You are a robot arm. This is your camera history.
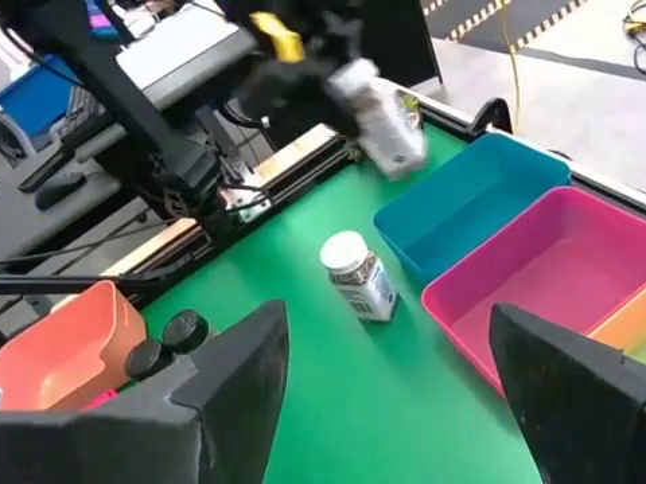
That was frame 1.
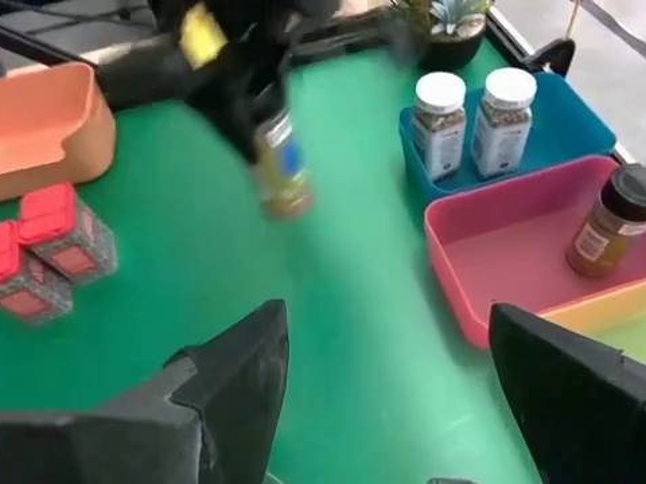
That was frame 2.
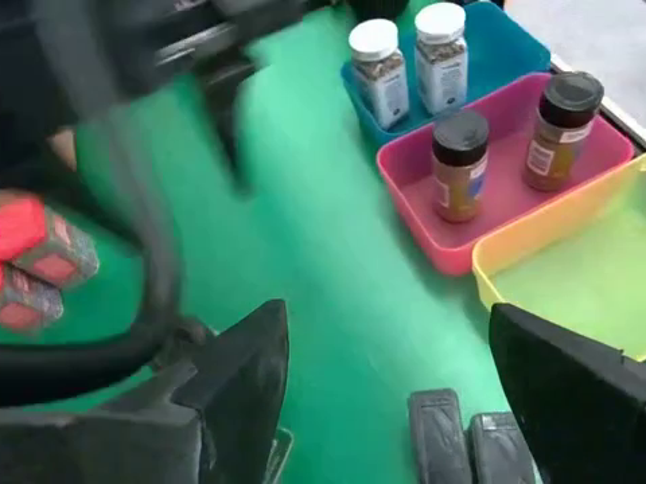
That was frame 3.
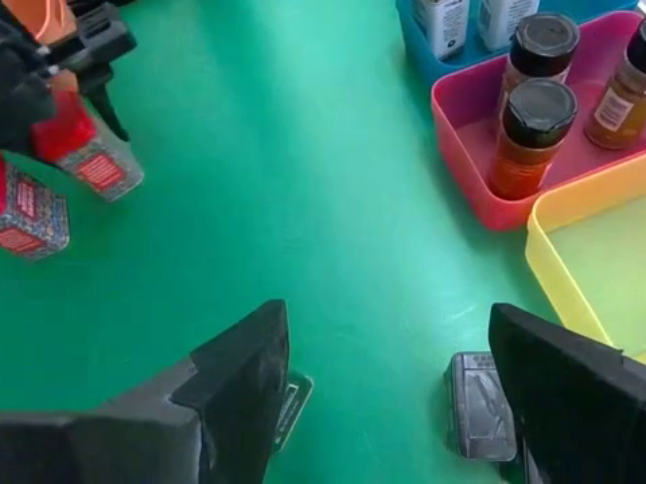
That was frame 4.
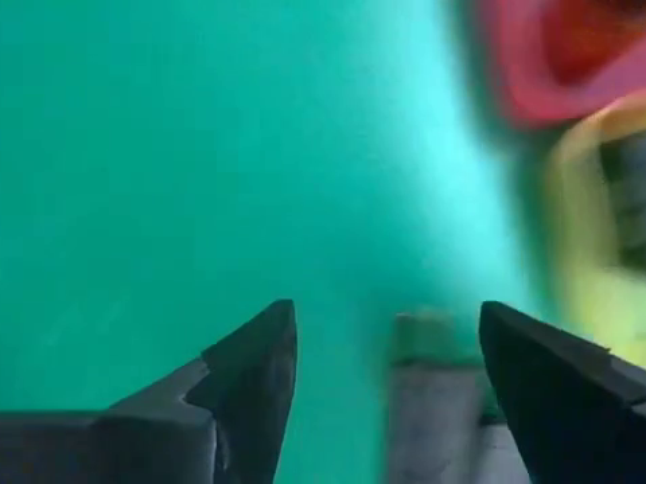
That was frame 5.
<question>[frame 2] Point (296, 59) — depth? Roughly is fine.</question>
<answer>25 inches</answer>
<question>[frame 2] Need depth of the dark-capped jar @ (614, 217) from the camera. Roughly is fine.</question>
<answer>13 inches</answer>
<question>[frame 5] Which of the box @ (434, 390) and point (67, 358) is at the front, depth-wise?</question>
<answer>the box @ (434, 390)</answer>
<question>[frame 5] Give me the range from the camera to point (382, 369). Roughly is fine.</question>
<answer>10 inches</answer>
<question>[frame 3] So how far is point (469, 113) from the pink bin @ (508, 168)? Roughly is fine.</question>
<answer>4 inches</answer>
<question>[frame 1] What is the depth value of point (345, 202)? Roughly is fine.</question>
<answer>26 inches</answer>
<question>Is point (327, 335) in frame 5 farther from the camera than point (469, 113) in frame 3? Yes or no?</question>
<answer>no</answer>
